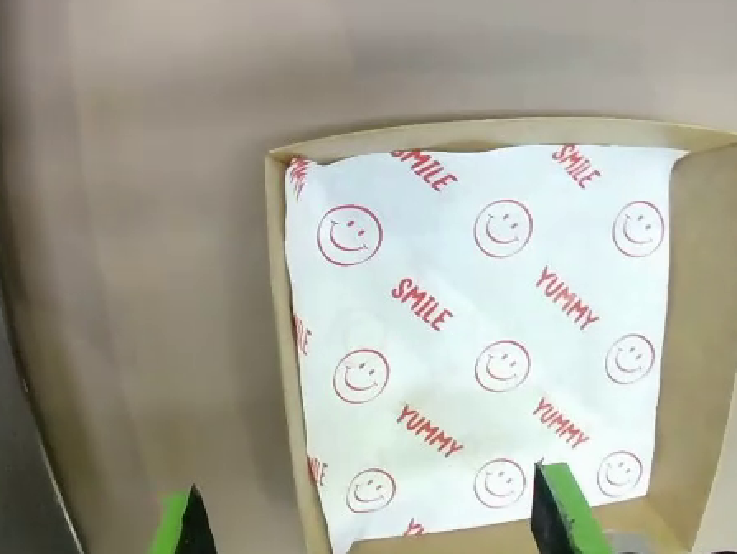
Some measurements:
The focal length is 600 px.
Work out whether the spot at (380, 12) or the spot at (454, 335) is the more distant one. Tell me briefly. The spot at (454, 335) is farther.
From where the camera is, is the spot at (429, 507) the more distant one compared to the spot at (177, 12)? Reply YES or NO. YES
dist the spot at (429, 507) to the spot at (640, 177)? Tell me briefly. They're about 0.132 m apart.
How far away does the spot at (370, 136) sit from the point where this was shot? Tell me briefly. 0.158 m, roughly.
